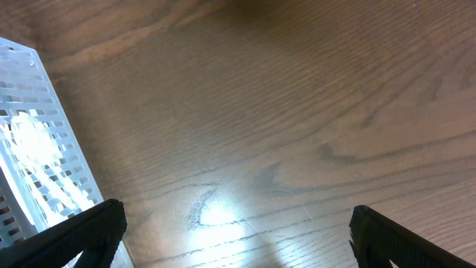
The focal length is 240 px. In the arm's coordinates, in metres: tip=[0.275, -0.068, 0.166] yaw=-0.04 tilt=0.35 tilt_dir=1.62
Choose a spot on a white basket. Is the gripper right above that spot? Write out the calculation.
White basket: at (53, 189)
Going straight down, the gripper lands at: (241, 151)
Gap right in the image ≈ -0.222 m
Gap up in the image ≈ -0.048 m
Image right, in the arm's axes = (cos(yaw), sin(yaw)) = (cos(-0.04), sin(-0.04)) = (0.999, -0.040)
Image up, in the arm's axes = (-sin(yaw), cos(yaw)) = (0.040, 0.999)
Move = gap right × image right + gap up × image up = -0.222 × (0.999, -0.040) + (-0.048) × (0.040, 0.999) = (-0.224, -0.039) m
New position = tip + move = (0.275, -0.068) + (-0.224, -0.039) = (0.051, -0.107) m
Distance to move = √((-0.224)² + (-0.039)²) = 0.227 m
Lined up (within 0.02 m)? 0.227 ≥ 0.02, so no
